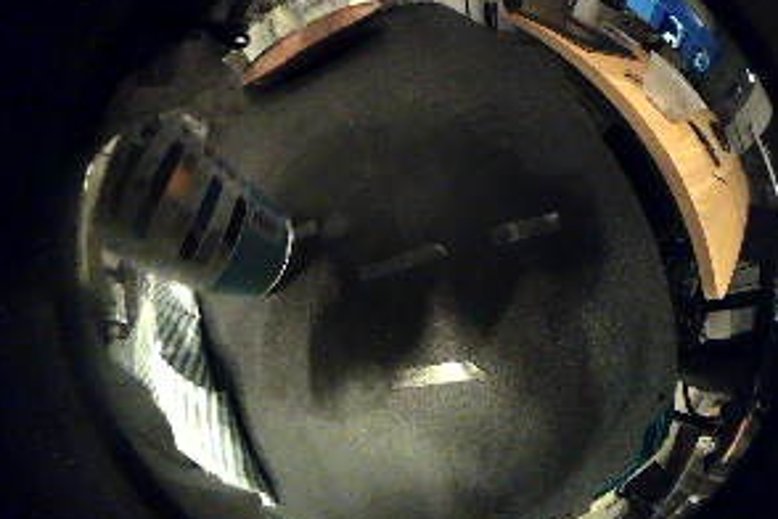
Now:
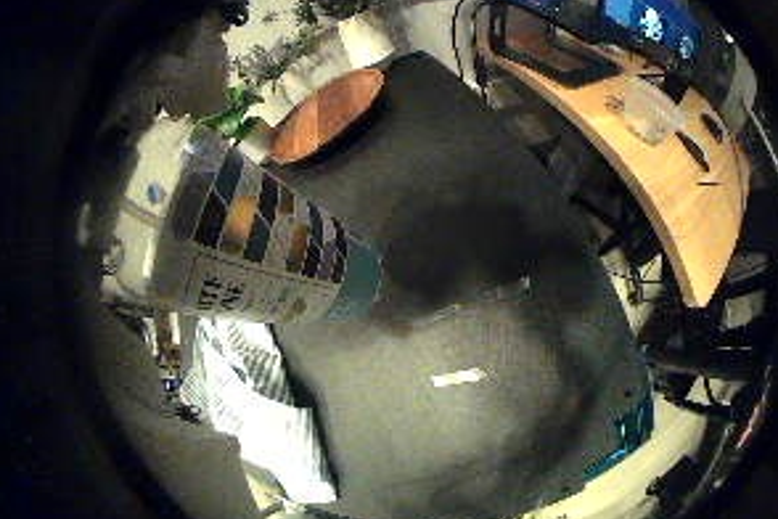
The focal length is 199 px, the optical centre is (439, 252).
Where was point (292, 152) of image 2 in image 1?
[262, 71]
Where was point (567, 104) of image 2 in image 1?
[586, 61]
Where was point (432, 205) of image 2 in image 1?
[416, 108]
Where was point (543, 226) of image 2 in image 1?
[574, 151]
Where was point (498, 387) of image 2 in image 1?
[503, 395]
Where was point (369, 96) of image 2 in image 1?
[360, 18]
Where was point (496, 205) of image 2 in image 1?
[508, 115]
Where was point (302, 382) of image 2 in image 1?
[222, 360]
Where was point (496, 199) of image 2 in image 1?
[508, 110]
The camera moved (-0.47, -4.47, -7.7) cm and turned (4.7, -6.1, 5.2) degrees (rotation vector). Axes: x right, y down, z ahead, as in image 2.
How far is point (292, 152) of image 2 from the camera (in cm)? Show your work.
Match in image 1: (262, 71)
Lens distortion: too large to triangulate
Depth by eye ≈ 25.9 cm
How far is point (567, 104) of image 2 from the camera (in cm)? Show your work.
Match in image 1: (586, 61)
Lens distortion: too large to triangulate
Depth by eye ≈ 24.6 cm
